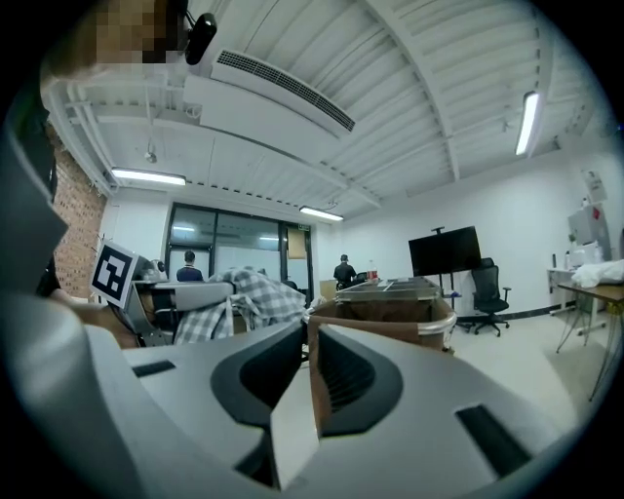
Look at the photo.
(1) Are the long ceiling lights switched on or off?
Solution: The long ceiling lights are switched on.
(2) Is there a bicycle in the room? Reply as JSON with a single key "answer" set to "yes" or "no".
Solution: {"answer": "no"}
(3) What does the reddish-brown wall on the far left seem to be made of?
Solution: Brick
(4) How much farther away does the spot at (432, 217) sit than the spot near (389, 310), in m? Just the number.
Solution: 2.03
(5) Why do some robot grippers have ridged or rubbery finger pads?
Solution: Ridged or rubbery pads add friction, so held objects are less likely to slip.
